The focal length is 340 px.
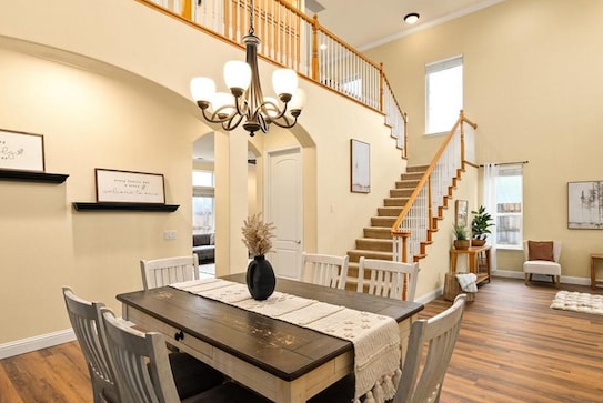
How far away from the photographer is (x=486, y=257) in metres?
6.22

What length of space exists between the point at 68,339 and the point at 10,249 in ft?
3.44

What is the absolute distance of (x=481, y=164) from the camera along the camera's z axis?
270 inches

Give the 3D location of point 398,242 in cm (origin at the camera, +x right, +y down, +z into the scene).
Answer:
(124, 52, 431)

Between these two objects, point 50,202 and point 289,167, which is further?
point 289,167

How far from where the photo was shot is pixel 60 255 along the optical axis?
11.4 feet

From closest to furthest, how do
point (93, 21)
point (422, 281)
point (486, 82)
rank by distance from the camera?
point (93, 21)
point (422, 281)
point (486, 82)

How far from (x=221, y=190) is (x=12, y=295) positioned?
6.90 ft

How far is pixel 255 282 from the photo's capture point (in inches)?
78.8

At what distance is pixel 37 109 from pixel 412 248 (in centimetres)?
455

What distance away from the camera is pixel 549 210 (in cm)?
615

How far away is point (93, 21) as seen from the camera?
265 cm

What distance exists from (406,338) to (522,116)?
6.40 meters

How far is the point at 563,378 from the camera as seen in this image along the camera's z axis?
8.67ft

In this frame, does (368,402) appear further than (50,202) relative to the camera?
No

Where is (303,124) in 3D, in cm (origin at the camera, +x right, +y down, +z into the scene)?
(3, -101, 449)

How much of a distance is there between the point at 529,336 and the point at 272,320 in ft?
10.5

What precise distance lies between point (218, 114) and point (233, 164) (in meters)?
1.08

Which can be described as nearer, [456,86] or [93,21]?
[93,21]

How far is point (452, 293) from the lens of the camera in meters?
4.78

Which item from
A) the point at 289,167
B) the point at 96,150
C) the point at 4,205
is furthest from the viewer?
the point at 289,167

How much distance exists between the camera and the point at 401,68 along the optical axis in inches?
320

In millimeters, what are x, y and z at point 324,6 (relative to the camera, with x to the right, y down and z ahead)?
(496, -4089, 7073)
